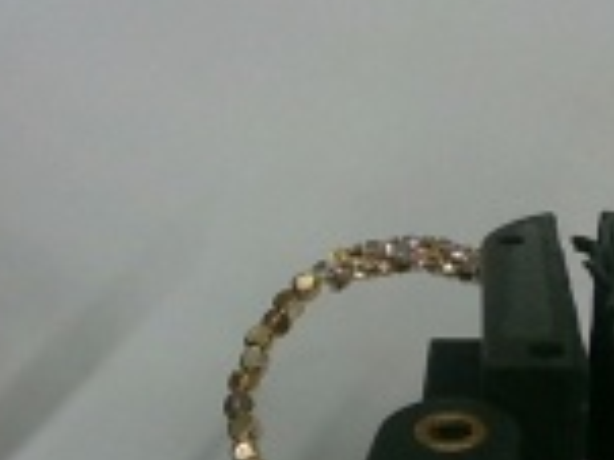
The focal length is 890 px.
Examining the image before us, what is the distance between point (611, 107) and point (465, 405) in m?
0.160

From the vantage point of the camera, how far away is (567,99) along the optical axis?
215 millimetres

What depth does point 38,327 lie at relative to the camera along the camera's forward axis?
7.98 inches

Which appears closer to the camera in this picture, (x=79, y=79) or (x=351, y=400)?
(x=351, y=400)

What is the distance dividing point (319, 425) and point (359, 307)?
0.028 metres

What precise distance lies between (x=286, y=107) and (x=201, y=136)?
0.022 m

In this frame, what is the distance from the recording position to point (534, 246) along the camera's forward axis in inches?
3.70

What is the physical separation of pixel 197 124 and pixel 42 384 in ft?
0.236

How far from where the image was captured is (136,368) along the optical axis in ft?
0.634

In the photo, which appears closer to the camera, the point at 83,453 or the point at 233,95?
the point at 83,453

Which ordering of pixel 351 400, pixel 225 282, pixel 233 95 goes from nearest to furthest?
pixel 351 400 → pixel 225 282 → pixel 233 95

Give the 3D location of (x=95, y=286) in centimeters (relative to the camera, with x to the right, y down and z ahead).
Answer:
(-4.5, 1.3, 20.6)

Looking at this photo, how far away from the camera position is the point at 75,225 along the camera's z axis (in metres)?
0.216

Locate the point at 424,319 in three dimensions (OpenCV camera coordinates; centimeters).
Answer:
(2.5, 1.9, 18.8)

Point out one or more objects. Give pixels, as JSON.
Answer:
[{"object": "gold beaded bracelet", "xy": [282, 339]}]

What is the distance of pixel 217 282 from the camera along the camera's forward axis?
0.662 ft

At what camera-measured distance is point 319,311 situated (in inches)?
7.60

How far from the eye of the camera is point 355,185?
0.690ft
